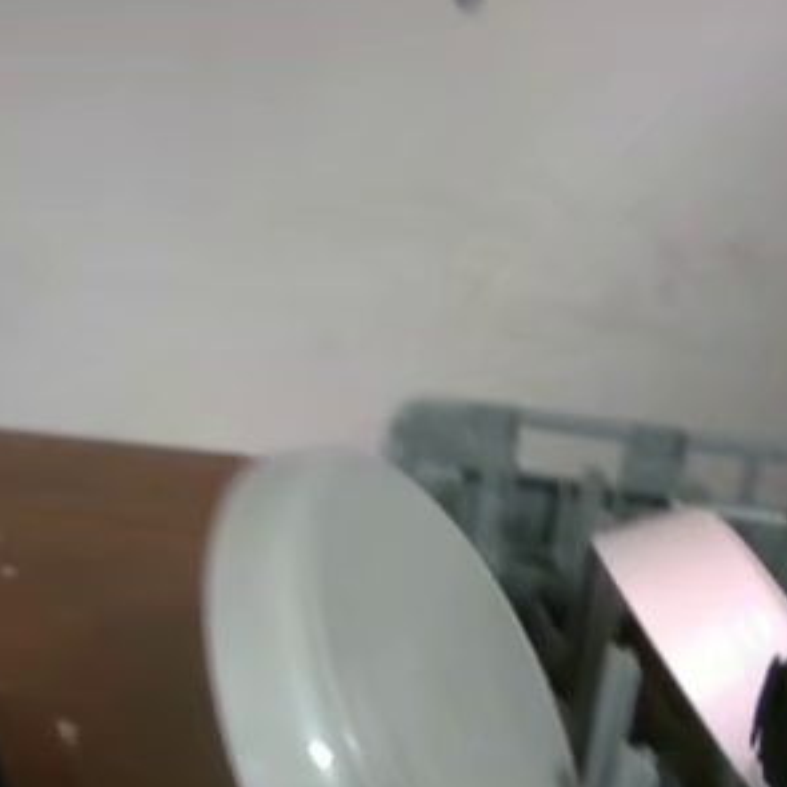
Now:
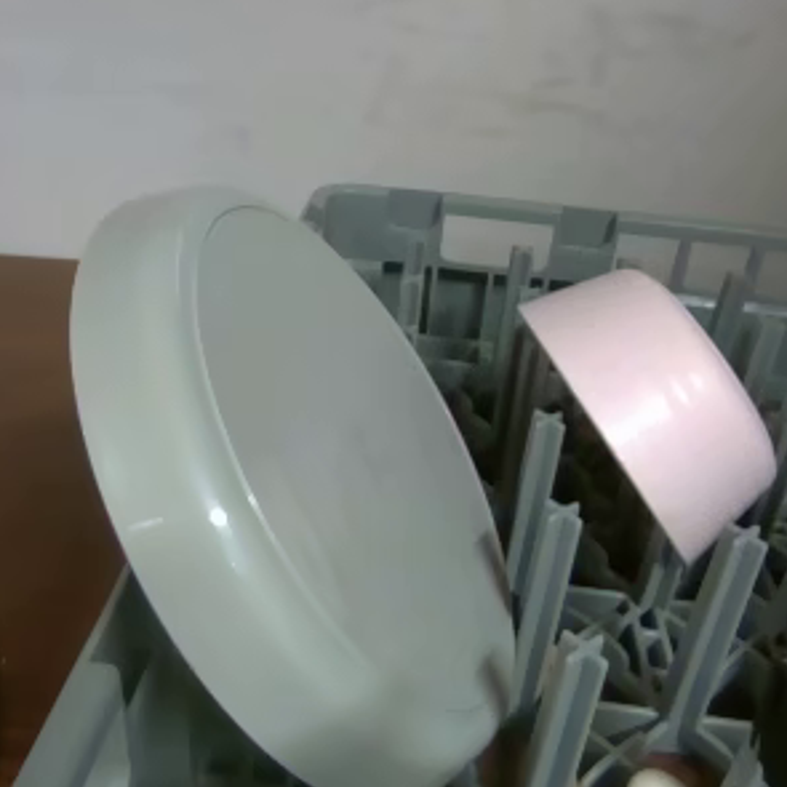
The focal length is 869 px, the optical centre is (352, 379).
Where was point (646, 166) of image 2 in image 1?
[714, 377]
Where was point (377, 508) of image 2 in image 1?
[466, 755]
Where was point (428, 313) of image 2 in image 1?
[504, 521]
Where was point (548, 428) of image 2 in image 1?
[623, 666]
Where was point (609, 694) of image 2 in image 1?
out of view
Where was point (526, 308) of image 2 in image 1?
[600, 543]
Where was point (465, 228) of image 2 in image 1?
[540, 440]
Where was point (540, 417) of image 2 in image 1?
[615, 653]
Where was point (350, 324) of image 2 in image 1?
[441, 567]
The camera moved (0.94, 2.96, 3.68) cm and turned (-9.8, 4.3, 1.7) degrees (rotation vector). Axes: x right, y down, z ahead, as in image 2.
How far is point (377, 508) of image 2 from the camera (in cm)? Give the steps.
In image 1: (466, 755)
Lens distortion: small
With the camera's turn undone = (466, 755) rotated by (9.8, -4.3, -1.7) degrees = (404, 585)
Parallax in y = 585 - 508 = 77 px
Pixels from centre = 585 - 379 = 206 px
Depth = (focal length * move down - pixels from centre * move ahead) / parallax = (869 * 2.96 - 206 * 3.68) / 77 = (2572.24 - 758.08) / 77 = 1814.16 / 77 = 23.6 cm
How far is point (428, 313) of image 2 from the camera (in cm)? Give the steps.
In image 1: (504, 521)
Lens distortion: small
With the camera's turn undone = (504, 521) rotated by (9.8, -4.3, -1.7) degrees = (438, 367)
Parallax in y = 367 - 313 = 54 px
Pixels from centre = 367 - 379 = -12 px
Depth = (focal length * move down - pixels from centre * move ahead) / parallax = (869 * 2.96 - (-12) * 3.68) / 54 = (2572.24 - (-44.16)) / 54 = 2616.4 / 54 = 48.5 cm
